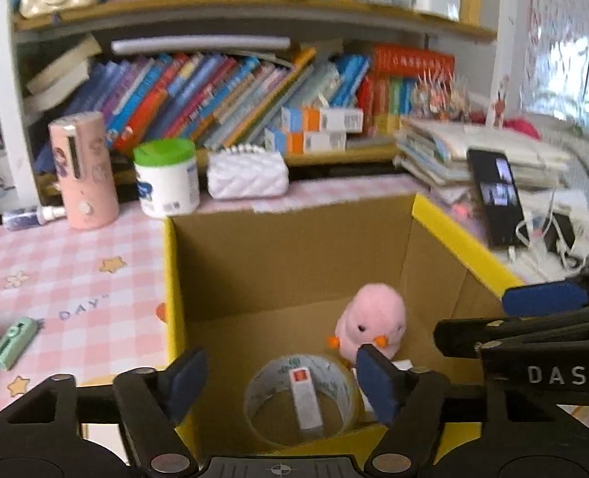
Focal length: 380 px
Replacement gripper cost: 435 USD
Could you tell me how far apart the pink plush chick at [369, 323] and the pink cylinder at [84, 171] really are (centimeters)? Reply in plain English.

Straight-line distance, the pink plush chick at [369, 323] to the pink cylinder at [84, 171]: 42.7 centimetres.

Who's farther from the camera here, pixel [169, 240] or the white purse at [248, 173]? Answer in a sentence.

Looking at pixel [169, 240] and the white purse at [248, 173], the one further back is the white purse at [248, 173].

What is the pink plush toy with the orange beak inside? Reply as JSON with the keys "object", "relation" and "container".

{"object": "pink plush toy", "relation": "in", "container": "cardboard box"}

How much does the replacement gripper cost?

The replacement gripper costs 435 USD.

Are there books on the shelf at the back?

Yes, there are.

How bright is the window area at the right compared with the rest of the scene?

The window area at the upper right is brighter and looks washed out compared with the rest of the scene.

